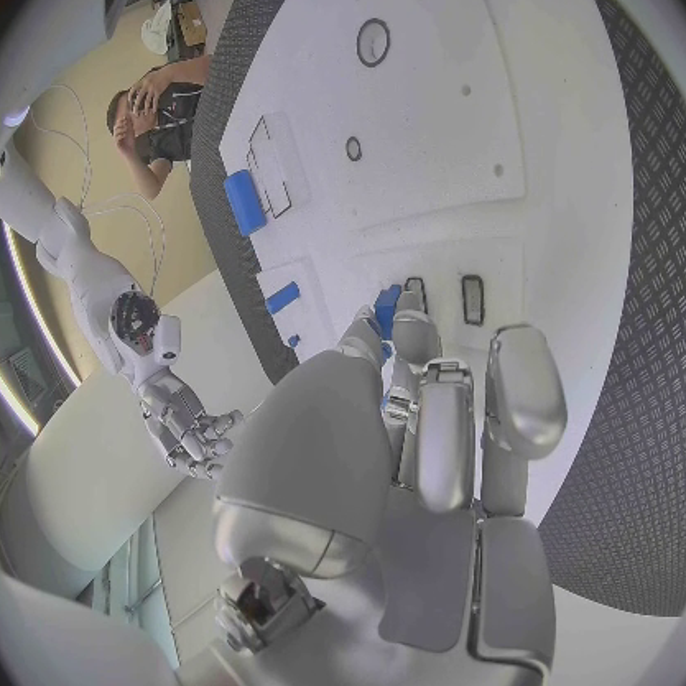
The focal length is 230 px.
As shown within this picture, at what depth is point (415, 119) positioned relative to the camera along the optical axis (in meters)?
0.082

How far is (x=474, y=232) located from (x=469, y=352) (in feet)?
0.190

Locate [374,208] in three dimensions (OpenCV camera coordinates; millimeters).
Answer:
(18, -65, 125)

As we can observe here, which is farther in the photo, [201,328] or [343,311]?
[201,328]

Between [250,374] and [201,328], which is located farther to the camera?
[250,374]

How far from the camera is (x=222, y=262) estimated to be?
514 millimetres

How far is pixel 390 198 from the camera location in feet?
0.371

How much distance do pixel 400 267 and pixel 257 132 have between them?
0.501 ft

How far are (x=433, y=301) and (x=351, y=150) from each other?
88 millimetres

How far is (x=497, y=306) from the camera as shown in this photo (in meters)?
0.095

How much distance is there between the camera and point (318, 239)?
191mm

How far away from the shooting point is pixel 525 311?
88 mm

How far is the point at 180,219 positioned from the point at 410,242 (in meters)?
1.580

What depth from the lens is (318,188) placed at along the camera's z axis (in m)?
0.159

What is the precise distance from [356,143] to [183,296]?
1.536 meters

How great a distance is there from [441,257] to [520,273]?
0.135 ft

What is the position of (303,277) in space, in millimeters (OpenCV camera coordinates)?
(-39, -52, 218)

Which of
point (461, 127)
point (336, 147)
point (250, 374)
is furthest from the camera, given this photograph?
point (250, 374)

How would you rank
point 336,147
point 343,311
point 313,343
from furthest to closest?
point 313,343
point 343,311
point 336,147

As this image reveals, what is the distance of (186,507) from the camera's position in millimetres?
1159

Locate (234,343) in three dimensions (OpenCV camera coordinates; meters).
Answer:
(-0.794, -0.006, 1.538)

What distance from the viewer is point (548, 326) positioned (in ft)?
0.264

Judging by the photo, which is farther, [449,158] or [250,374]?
[250,374]
